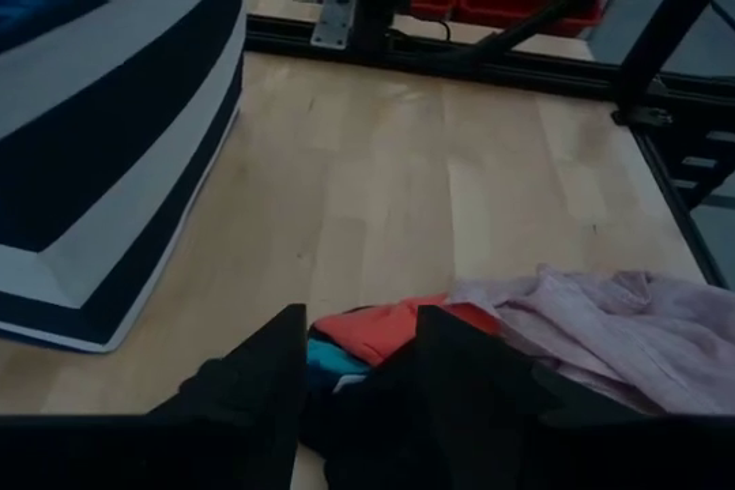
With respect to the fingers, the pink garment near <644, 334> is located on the right.
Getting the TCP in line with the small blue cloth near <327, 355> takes 0 in left and 5 in down.
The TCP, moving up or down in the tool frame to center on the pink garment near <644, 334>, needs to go 4 in down.
